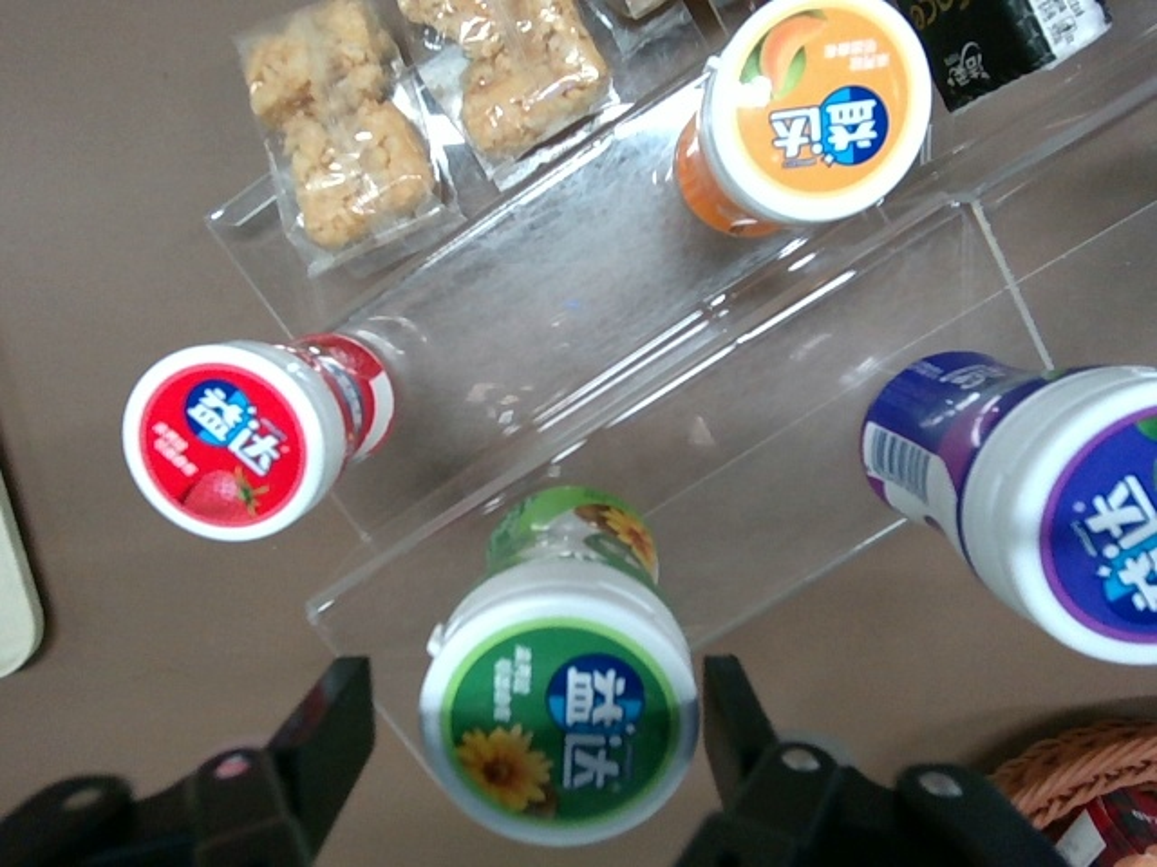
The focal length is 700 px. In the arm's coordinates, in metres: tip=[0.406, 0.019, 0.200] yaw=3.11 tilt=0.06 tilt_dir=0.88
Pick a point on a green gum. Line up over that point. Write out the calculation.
Green gum: at (563, 717)
Where the gripper would land: (542, 673)
Gap right in the picture ≈ 0.006 m
Gap up in the picture ≈ 0.003 m
Picture right, in the arm's axes = (cos(yaw), sin(yaw)) = (cos(3.11), sin(3.11)) = (-1.000, 0.032)
Picture up, in the arm's axes = (-sin(yaw), cos(yaw)) = (-0.032, -1.000)
Move = gap right × picture right + gap up × picture up = 0.006 × (-1.000, 0.032) + 0.003 × (-0.032, -1.000) = (-0.006, -0.003) m
New position = tip + move = (0.406, 0.019) + (-0.006, -0.003) = (0.400, 0.016) m
Length of the move = √((-0.006)² + (-0.003)²) = 0.007 m
Already lined up (within 0.02 m)? 0.007 < 0.02, so yes
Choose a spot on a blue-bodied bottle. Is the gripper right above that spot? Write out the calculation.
Blue-bodied bottle: at (1042, 497)
Where the gripper would land: (542, 673)
Gap right in the picture ≈ 0.093 m
Gap up in the picture ≈ 0.045 m
Picture right, in the arm's axes = (cos(yaw), sin(yaw)) = (cos(3.11), sin(3.11)) = (-1.000, 0.032)
Picture up, in the arm's axes = (-sin(yaw), cos(yaw)) = (-0.032, -1.000)
Move = gap right × picture right + gap up × picture up = 0.093 × (-1.000, 0.032) + 0.045 × (-0.032, -1.000) = (-0.094, -0.042) m
New position = tip + move = (0.406, 0.019) + (-0.094, -0.042) = (0.312, -0.023) m
Length of the move = √((-0.094)² + (-0.042)²) = 0.103 m
Lined up (within 0.02 m)? 0.103 ≥ 0.02, so no
